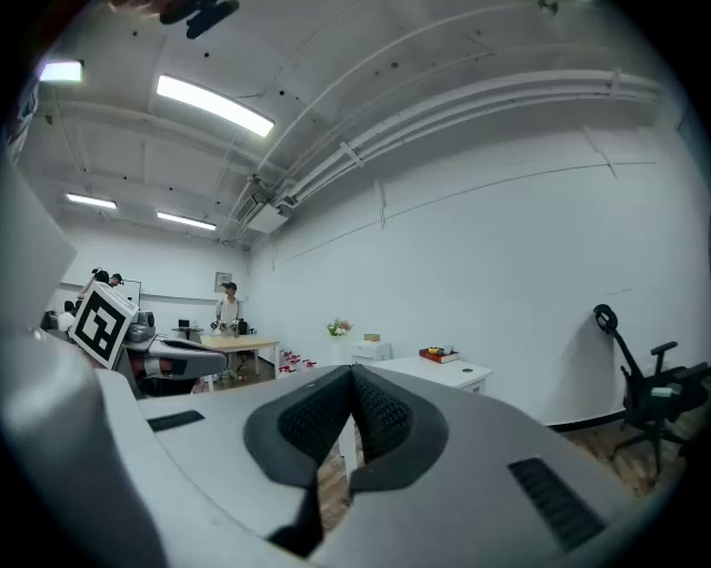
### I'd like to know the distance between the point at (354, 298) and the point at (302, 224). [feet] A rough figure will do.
6 feet

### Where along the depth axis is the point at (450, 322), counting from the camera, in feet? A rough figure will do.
4 feet

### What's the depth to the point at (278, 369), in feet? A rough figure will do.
7 feet

